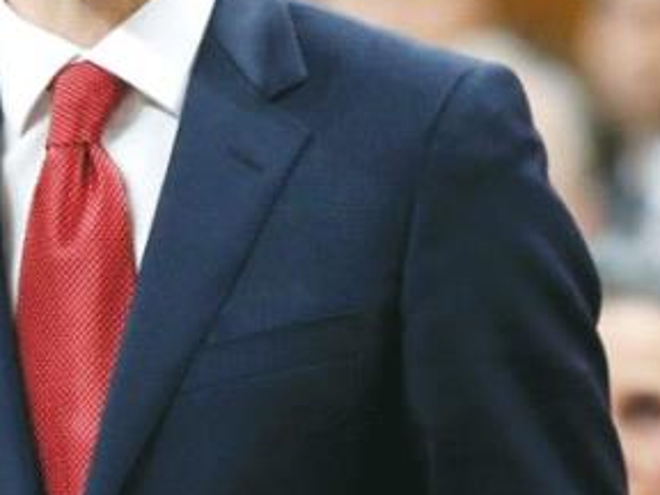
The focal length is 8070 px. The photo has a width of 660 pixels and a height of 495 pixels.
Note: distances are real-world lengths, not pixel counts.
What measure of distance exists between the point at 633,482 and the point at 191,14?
3051 millimetres

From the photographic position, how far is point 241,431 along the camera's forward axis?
5.22 metres

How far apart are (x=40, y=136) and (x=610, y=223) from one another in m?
8.60

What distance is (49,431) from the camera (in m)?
5.36

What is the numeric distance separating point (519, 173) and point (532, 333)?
109 mm

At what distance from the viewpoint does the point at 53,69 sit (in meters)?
5.46

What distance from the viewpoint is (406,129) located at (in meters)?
5.32

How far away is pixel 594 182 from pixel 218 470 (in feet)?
27.7

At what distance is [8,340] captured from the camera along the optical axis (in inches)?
211

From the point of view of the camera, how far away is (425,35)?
14.3 metres

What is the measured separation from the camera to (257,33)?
5.50 m

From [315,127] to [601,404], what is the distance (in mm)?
267

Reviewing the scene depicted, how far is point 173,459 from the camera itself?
206 inches

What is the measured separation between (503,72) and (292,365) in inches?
10.2

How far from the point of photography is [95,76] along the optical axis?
5438 mm

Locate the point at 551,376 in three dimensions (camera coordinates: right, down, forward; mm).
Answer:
(144, 85, 5285)

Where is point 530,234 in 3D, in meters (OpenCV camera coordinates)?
(0.13, -0.01, 5.28)

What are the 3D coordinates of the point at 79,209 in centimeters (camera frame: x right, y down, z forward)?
(-17, -3, 540)
